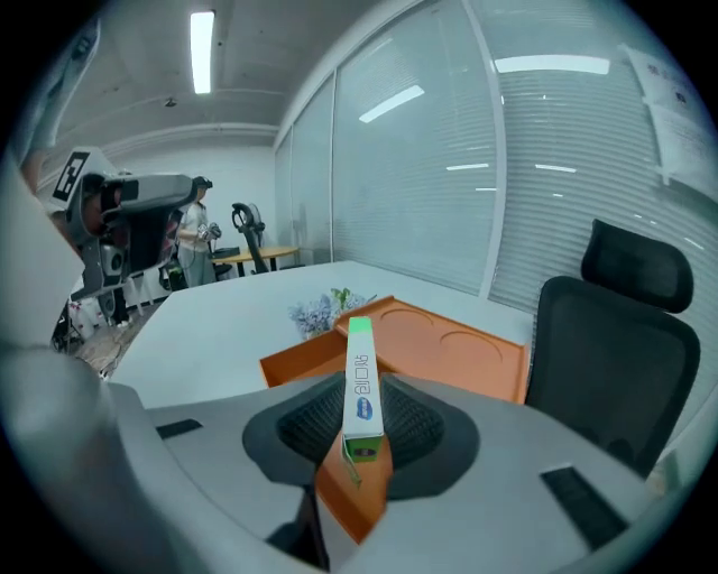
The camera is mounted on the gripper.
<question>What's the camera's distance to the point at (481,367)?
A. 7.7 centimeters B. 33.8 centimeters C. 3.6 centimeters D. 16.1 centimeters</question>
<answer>D</answer>
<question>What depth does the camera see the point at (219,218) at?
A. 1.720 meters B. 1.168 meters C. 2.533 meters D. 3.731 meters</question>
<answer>C</answer>
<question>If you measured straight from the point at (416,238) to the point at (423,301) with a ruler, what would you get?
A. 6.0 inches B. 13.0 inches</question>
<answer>B</answer>
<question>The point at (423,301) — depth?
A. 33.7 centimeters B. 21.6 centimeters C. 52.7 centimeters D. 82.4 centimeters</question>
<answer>C</answer>
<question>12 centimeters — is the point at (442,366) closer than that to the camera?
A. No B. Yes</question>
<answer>A</answer>
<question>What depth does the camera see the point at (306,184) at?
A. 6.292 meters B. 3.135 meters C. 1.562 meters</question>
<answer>C</answer>
